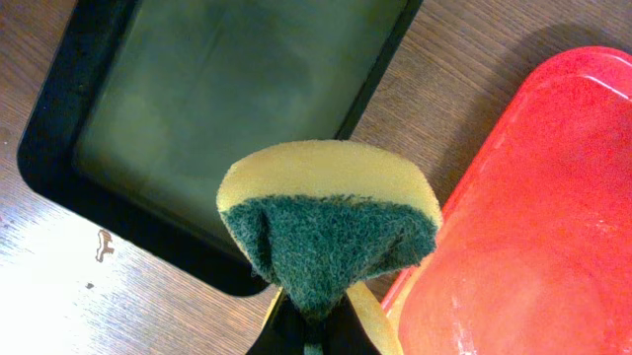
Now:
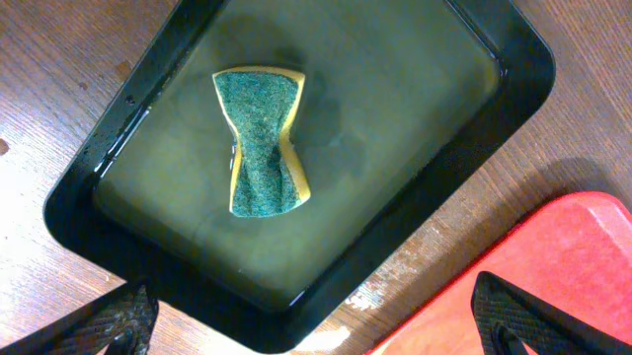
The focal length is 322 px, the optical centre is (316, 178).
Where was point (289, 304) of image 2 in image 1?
hidden
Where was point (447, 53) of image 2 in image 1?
out of view
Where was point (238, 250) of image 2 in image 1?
[210, 198]
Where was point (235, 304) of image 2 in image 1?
[214, 256]
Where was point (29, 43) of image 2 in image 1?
[23, 42]
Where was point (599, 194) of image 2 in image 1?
[594, 51]
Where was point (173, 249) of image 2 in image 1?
[149, 206]
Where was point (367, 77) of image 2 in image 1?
out of view
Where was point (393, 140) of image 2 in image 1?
[335, 50]
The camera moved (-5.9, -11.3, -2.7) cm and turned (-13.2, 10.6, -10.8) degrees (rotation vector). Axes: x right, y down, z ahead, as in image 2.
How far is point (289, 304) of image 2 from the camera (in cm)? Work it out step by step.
In image 1: hidden, so can't triangulate
Depth by eye ~ 26.3 cm
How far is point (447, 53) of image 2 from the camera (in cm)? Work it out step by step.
In image 1: out of view, so can't triangulate
Depth by eye ~ 21.1 cm
